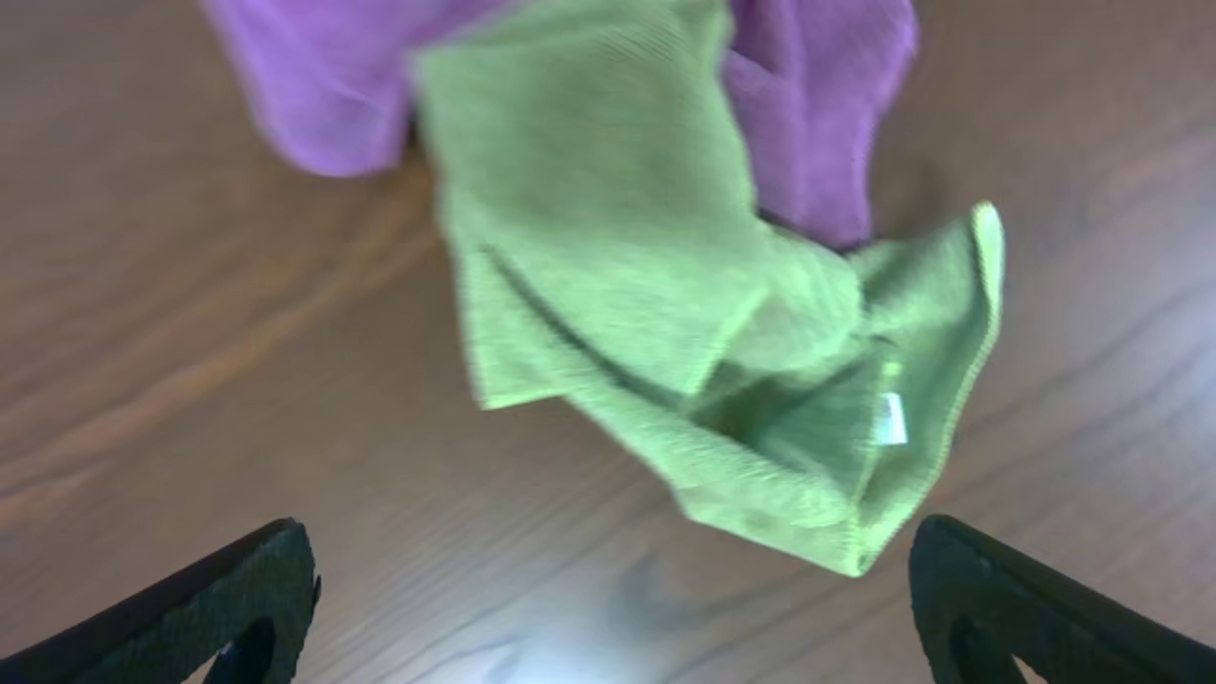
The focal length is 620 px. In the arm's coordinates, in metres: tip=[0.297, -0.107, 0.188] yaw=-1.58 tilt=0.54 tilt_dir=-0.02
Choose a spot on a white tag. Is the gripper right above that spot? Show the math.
White tag: at (893, 428)
Going straight down, the gripper lands at: (600, 459)
Offset right in the picture ≈ 0.127 m
Offset up in the picture ≈ 0.016 m
Picture right, in the arm's axes = (cos(yaw), sin(yaw)) = (cos(-1.58), sin(-1.58)) = (-0.009, -1.000)
Picture up, in the arm's axes = (-sin(yaw), cos(yaw)) = (1.000, -0.009)
Move = offset right * picture right + offset up * picture up = 0.127 * (-0.009, -1.000) + 0.016 * (1.000, -0.009) = (0.015, -0.127) m
New position = tip + move = (0.297, -0.107) + (0.015, -0.127) = (0.312, -0.234) m
Length of the move = sqrt(0.015^2 + (-0.127)^2) = 0.128 m
Lined up (within 0.02 m)? 0.128 >= 0.02, so no
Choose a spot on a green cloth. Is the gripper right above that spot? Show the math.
Green cloth: at (728, 341)
Going straight down, the gripper lands at: (600, 459)
Offset right in the picture ≈ 0.049 m
Offset up in the picture ≈ 0.050 m
Picture right, in the arm's axes = (cos(yaw), sin(yaw)) = (cos(-1.58), sin(-1.58)) = (-0.009, -1.000)
Picture up, in the arm's axes = (-sin(yaw), cos(yaw)) = (1.000, -0.009)
Move = offset right * picture right + offset up * picture up = 0.049 * (-0.009, -1.000) + 0.050 * (1.000, -0.009) = (0.050, -0.049) m
New position = tip + move = (0.297, -0.107) + (0.050, -0.049) = (0.347, -0.156) m
Length of the move = sqrt(0.050^2 + (-0.049)^2) = 0.070 m
Lined up (within 0.02 m)? 0.070 >= 0.02, so no
